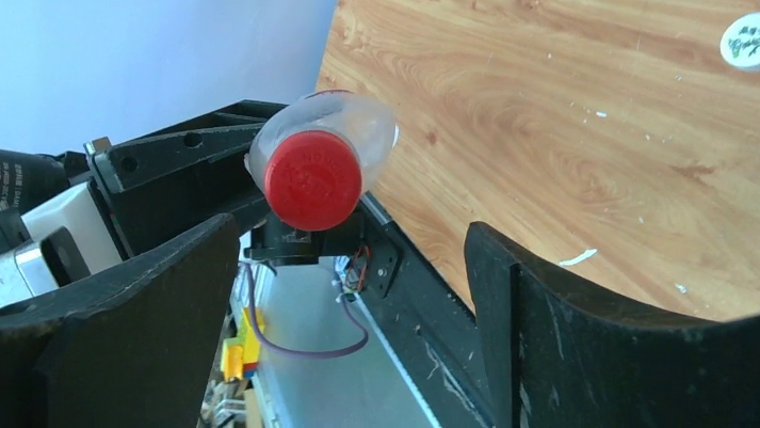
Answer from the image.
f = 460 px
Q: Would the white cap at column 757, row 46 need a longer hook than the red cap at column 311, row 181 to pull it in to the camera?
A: yes
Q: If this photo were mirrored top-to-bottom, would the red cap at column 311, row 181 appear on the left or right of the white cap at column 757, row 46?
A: left
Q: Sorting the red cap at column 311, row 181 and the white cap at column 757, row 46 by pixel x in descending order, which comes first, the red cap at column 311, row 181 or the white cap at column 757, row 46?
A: the white cap
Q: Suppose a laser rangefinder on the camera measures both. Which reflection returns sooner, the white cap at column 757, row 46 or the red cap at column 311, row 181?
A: the red cap
